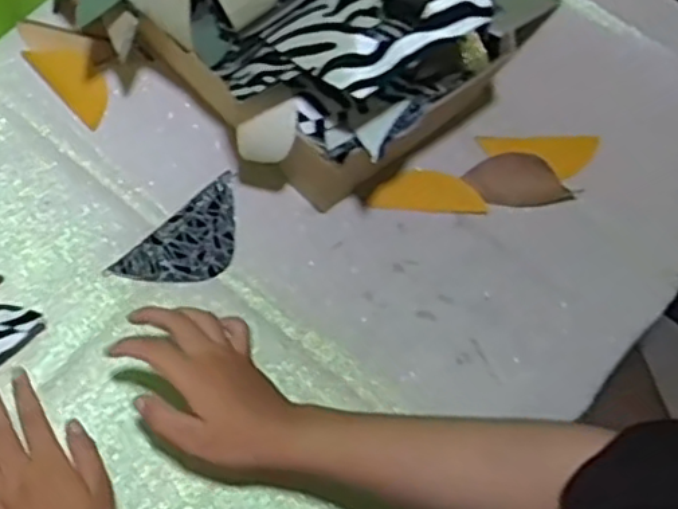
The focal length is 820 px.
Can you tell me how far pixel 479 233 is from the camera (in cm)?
72.8

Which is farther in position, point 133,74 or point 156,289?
point 133,74

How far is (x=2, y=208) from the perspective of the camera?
2.199ft

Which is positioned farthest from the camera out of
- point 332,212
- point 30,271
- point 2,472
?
point 332,212

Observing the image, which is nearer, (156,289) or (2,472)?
(2,472)

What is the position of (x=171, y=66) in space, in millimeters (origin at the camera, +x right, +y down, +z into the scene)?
(-157, -175, 739)

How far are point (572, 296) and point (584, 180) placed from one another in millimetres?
107

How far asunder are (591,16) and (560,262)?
261 mm

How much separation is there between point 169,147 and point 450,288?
0.896 feet

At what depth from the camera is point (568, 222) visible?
742 mm

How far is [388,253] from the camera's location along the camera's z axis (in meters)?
0.712

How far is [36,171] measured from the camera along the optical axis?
0.691 meters

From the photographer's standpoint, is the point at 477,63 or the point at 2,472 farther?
the point at 477,63

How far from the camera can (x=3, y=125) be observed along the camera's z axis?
70.4 centimetres

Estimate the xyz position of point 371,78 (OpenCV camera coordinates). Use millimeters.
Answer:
(19, -118, 558)

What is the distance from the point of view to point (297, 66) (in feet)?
1.861

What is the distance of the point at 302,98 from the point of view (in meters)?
0.617

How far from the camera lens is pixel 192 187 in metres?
0.708

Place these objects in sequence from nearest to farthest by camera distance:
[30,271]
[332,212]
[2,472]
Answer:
[2,472]
[30,271]
[332,212]

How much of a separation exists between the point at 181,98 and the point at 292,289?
208 mm

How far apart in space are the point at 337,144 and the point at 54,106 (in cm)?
28.5

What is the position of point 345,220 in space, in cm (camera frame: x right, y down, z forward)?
(0.2, -3.0, 72.3)

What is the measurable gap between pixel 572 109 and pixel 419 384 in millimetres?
334
